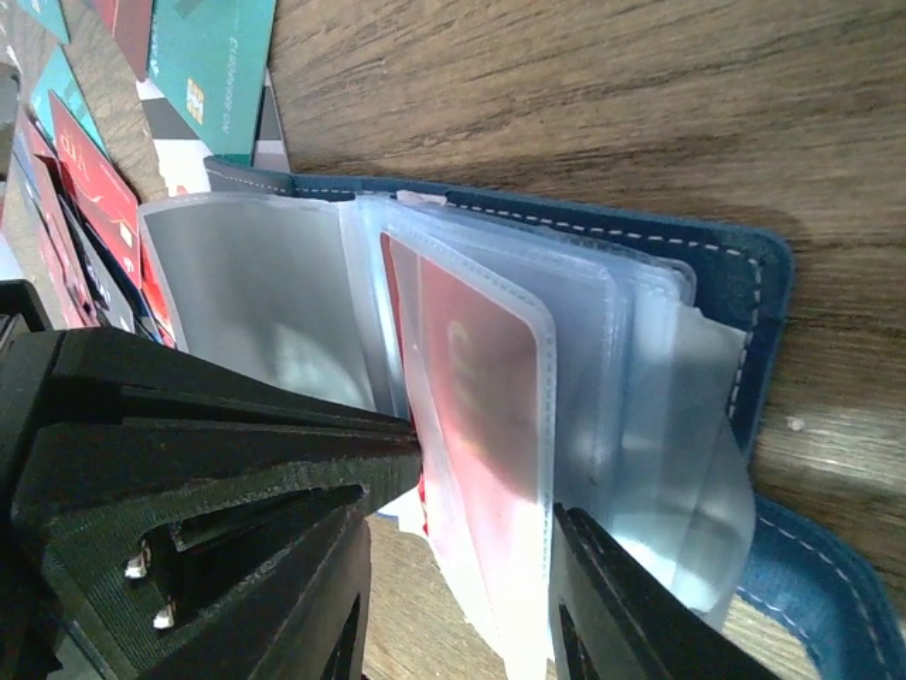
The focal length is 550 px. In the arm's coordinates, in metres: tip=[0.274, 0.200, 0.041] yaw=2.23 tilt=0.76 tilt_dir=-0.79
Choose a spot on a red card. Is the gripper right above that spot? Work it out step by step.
Red card: pixel (92, 183)
Where the gripper would land: (499, 505)
Offset right in the image ≈ -0.254 m
Offset up in the image ≈ 0.015 m
Image right, in the arm's axes = (cos(yaw), sin(yaw)) = (cos(2.23), sin(2.23)) = (-0.612, 0.790)
Image up, in the arm's axes = (-sin(yaw), cos(yaw)) = (-0.790, -0.612)
Move = offset right × image right + offset up × image up = -0.254 × (-0.612, 0.790) + 0.015 × (-0.790, -0.612) = (0.144, -0.210) m
Target = tip + move = (0.274, 0.200) + (0.144, -0.210) = (0.418, -0.010) m
Length of the move = √(0.144² + (-0.210)²) = 0.255 m
Lined up (within 0.02 m)? 0.255 ≥ 0.02, so no
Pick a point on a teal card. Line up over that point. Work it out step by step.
Teal card: pixel (208, 43)
Where the gripper would land: (499, 505)
Offset right in the image ≈ -0.111 m
Offset up in the image ≈ 0.074 m
Image right, in the arm's axes = (cos(yaw), sin(yaw)) = (cos(2.23), sin(2.23)) = (-0.612, 0.790)
Image up, in the arm's axes = (-sin(yaw), cos(yaw)) = (-0.790, -0.612)
Move = offset right × image right + offset up × image up = -0.111 × (-0.612, 0.790) + 0.074 × (-0.790, -0.612) = (0.009, -0.133) m
Target = tip + move = (0.274, 0.200) + (0.009, -0.133) = (0.283, 0.067) m
Length of the move = √(0.009² + (-0.133)²) = 0.133 m
Lined up before moving (within 0.02 m)? 0.133 ≥ 0.02, so no
